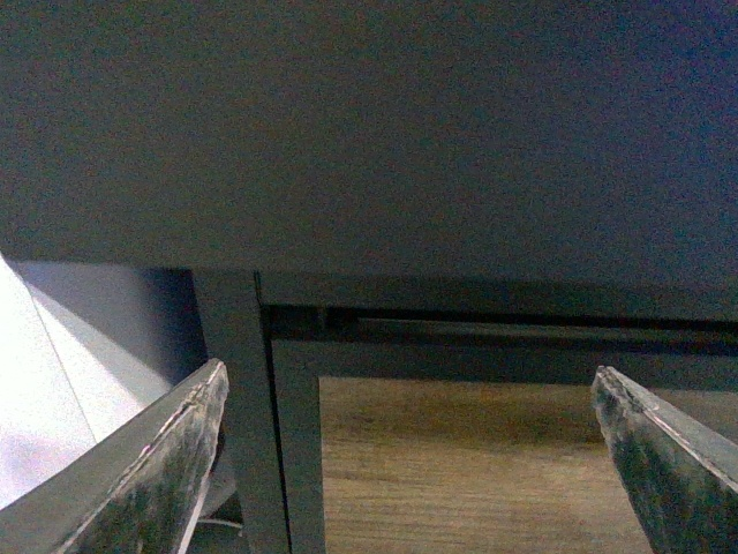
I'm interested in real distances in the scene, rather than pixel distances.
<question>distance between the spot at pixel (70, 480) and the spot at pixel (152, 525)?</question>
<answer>~1.6 cm</answer>
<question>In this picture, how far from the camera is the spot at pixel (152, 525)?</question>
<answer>The spot at pixel (152, 525) sits about 7.4 cm away.</answer>
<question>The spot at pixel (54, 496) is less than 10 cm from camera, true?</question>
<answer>Yes.</answer>
